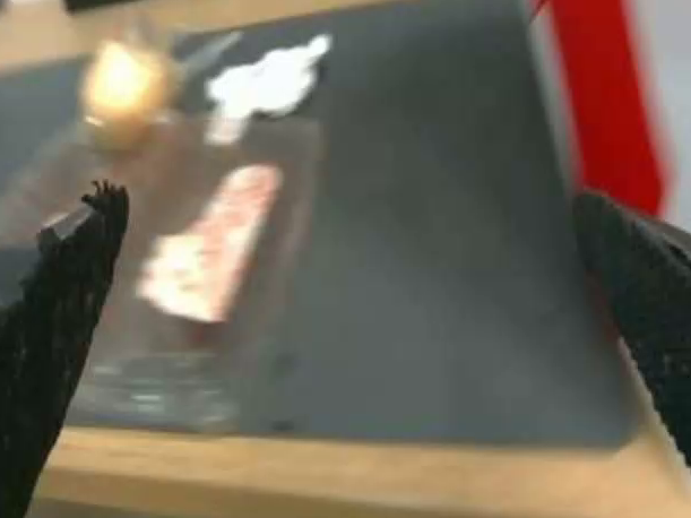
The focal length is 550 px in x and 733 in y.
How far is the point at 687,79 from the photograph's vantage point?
0.515 feet

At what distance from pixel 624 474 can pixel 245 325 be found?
0.180 m

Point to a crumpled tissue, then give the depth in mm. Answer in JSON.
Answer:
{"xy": [266, 77], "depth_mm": 434}

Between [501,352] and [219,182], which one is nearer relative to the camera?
[501,352]

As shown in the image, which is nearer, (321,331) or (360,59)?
(321,331)

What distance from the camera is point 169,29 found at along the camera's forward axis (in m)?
0.633

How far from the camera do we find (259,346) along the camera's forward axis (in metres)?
0.285

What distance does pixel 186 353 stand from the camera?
0.955 feet

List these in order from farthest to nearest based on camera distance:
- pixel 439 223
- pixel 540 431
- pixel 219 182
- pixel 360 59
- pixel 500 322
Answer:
pixel 360 59
pixel 219 182
pixel 439 223
pixel 500 322
pixel 540 431

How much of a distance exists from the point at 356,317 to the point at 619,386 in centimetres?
11.9

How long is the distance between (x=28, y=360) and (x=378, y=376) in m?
0.188

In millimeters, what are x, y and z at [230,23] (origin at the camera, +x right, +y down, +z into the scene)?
(-132, -202, 605)

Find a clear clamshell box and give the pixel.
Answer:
(198, 253)

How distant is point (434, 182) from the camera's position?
34.2 cm

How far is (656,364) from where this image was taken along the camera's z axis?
102 mm

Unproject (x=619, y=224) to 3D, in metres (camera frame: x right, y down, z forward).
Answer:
(0.054, -0.005, 0.111)

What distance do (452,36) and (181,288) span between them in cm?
28.4

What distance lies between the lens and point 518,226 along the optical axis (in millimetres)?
303

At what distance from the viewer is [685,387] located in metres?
0.095
